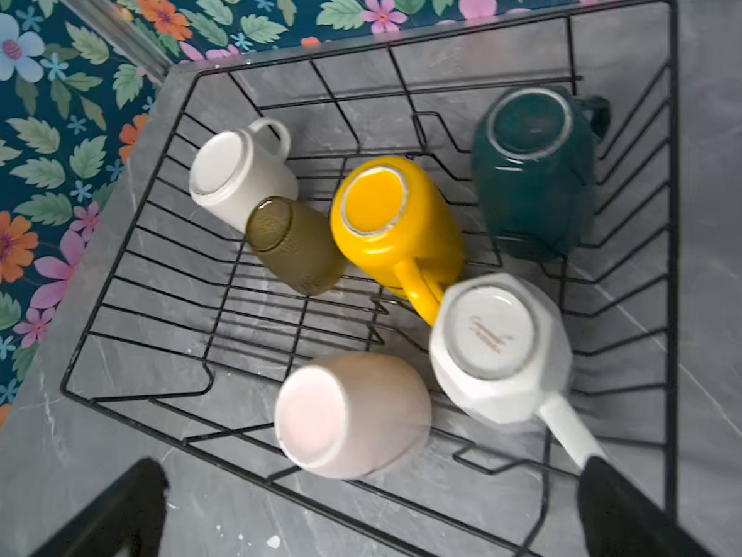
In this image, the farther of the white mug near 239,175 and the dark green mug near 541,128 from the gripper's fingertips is the white mug.
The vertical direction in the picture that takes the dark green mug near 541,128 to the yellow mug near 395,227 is down.
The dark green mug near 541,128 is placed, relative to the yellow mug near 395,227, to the right in this shot.
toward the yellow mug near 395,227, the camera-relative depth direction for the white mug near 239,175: closer
